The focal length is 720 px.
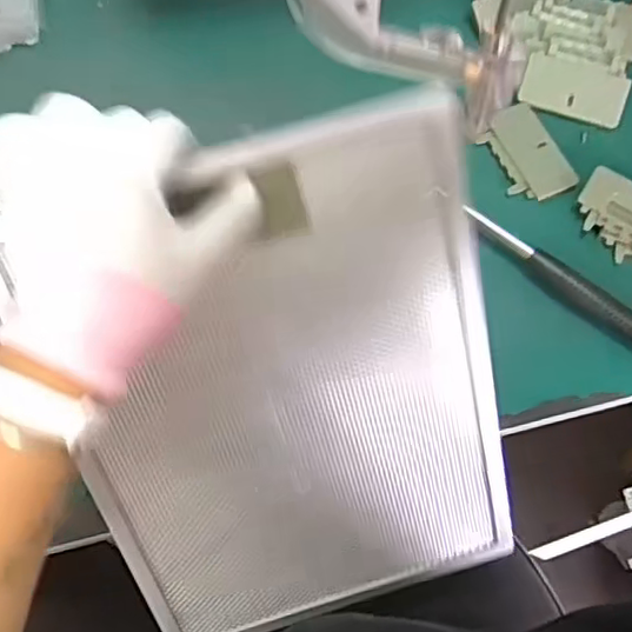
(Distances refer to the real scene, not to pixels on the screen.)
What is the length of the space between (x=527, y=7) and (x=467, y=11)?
0.050 meters

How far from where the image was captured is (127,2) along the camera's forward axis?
63.5 centimetres

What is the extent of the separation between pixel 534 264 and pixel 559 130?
0.146 m

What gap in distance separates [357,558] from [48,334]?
0.306 meters

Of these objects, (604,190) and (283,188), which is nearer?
(283,188)

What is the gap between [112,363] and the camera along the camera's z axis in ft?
1.078

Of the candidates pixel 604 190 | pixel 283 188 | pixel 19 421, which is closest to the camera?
pixel 19 421

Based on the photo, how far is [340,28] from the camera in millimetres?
251

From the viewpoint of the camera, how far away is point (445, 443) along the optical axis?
0.488 metres

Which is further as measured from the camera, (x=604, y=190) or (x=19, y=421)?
(x=604, y=190)

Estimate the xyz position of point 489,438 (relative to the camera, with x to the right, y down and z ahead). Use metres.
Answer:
(0.114, 0.081, 0.474)

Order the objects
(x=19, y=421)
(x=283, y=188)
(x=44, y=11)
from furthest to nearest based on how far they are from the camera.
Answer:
(x=44, y=11) → (x=283, y=188) → (x=19, y=421)

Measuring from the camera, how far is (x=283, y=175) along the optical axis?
0.377 meters

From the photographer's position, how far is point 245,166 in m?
0.370

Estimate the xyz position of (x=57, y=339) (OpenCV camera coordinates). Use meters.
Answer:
(-0.117, 0.011, 0.325)

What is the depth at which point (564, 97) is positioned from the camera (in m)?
0.607

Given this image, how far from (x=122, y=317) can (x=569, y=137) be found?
1.435 feet

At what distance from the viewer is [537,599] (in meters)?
0.631

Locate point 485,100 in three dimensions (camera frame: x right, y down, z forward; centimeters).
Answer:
(6.7, -8.4, 28.5)

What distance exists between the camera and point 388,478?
1.664 feet

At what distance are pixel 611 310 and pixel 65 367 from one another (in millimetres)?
392

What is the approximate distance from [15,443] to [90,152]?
0.135 metres
